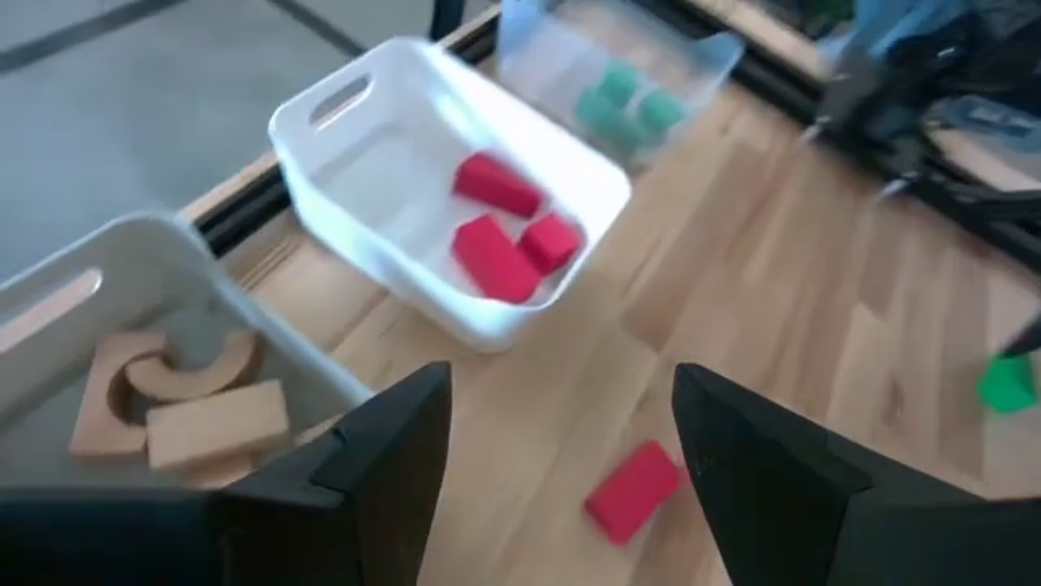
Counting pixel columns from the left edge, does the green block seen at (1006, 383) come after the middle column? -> yes
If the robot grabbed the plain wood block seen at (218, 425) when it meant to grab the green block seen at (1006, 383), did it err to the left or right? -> left
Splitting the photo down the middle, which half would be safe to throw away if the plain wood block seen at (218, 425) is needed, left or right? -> right
